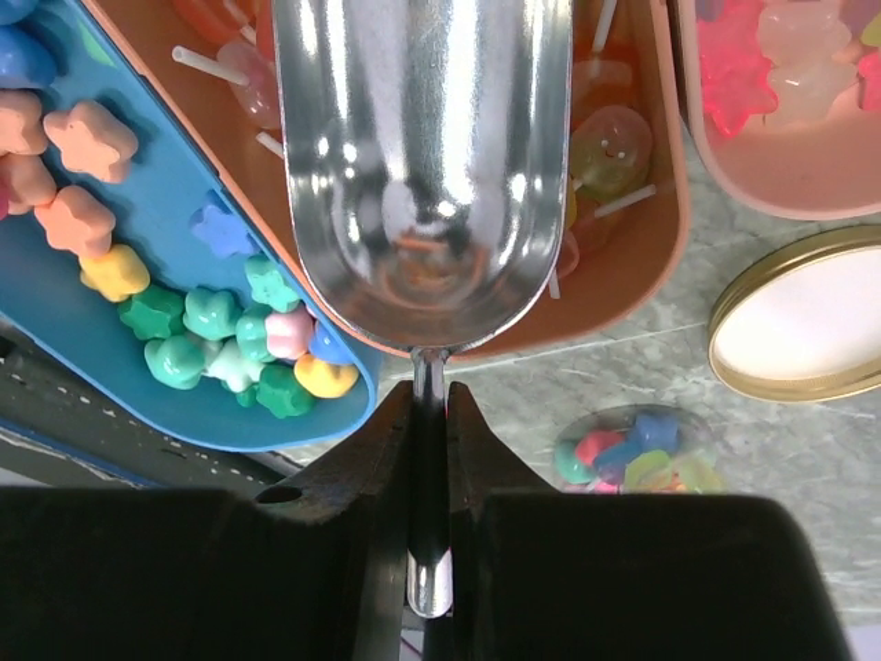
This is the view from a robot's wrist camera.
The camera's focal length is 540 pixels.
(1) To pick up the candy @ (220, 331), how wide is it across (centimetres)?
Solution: approx. 2.0 cm
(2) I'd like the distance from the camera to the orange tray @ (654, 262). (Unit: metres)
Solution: approx. 0.142 m
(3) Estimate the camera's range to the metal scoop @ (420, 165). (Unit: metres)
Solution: approx. 0.113 m
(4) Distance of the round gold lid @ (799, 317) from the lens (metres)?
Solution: approx. 0.204 m
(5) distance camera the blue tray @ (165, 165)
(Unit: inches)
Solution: approx. 6.7 in
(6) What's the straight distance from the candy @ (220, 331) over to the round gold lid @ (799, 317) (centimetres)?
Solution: approx. 22.1 cm
